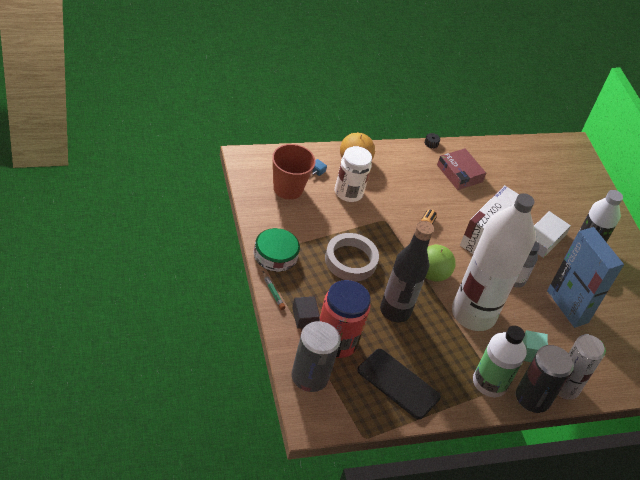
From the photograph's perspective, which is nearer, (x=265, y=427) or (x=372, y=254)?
(x=372, y=254)

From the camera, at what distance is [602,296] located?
185.6 cm

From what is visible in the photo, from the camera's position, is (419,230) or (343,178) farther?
(343,178)

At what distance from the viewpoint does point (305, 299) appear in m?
1.81

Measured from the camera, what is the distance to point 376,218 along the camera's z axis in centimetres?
201.5

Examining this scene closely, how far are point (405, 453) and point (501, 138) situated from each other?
34.88 inches

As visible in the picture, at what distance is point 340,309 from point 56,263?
4.578 feet

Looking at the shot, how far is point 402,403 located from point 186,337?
1.14 meters

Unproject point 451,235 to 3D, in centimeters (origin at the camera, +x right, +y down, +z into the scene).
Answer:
(26.5, -0.9, 201.8)

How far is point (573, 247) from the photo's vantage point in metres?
1.85

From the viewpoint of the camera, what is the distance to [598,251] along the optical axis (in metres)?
1.80

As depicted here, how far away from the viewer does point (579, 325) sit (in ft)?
6.27

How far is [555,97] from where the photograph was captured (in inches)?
145.95

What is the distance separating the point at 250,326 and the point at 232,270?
204 mm

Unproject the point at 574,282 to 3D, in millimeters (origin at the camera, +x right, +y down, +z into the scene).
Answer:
(476, 79, 1875)

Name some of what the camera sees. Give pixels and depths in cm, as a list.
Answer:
- cup (291,164): 202.3 cm
- can (315,356): 163.6 cm

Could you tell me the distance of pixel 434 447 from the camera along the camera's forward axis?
263.8cm

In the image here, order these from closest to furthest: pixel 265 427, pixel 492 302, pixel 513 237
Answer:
pixel 513 237, pixel 492 302, pixel 265 427
